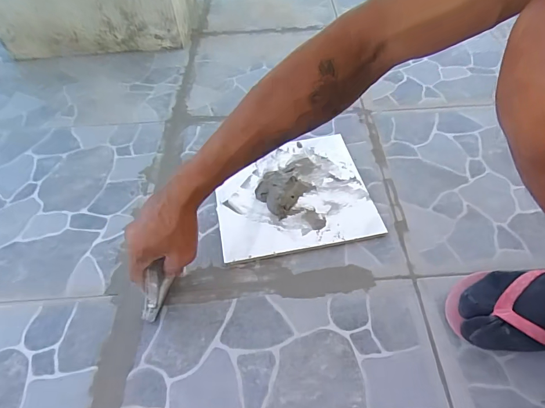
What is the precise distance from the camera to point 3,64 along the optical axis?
1.02m

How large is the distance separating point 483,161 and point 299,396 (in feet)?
1.69

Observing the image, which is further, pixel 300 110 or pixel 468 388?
pixel 468 388

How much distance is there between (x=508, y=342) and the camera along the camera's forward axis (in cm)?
43.6

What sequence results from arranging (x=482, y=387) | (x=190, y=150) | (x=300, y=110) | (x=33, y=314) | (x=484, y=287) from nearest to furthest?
(x=300, y=110) < (x=482, y=387) < (x=484, y=287) < (x=33, y=314) < (x=190, y=150)

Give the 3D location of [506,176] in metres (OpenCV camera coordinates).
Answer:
(0.414, -0.049, 0.640)

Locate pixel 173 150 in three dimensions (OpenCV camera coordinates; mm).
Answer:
(-190, -103, 742)

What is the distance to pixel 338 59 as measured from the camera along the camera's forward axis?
1.133ft

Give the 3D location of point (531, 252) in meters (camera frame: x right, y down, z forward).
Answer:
(0.385, 0.073, 0.537)

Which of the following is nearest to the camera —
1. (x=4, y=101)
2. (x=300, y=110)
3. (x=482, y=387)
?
(x=300, y=110)

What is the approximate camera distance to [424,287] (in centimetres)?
52.0

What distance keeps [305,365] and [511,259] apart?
0.34 metres

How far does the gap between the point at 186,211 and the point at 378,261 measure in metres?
0.30

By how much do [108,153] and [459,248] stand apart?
2.142 feet

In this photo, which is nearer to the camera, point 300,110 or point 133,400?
point 300,110

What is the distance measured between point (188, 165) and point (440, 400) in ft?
1.28

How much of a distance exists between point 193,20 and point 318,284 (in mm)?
907

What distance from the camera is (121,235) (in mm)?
613

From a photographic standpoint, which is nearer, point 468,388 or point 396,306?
point 468,388

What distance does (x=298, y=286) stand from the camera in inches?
21.10

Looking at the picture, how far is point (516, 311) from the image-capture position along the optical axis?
1.447ft

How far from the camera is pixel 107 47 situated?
39.50 inches

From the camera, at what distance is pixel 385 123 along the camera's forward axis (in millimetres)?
767
